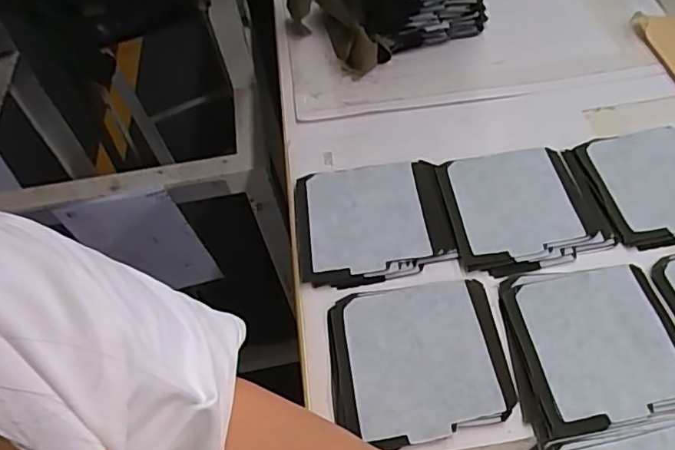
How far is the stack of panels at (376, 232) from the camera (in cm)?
53.0
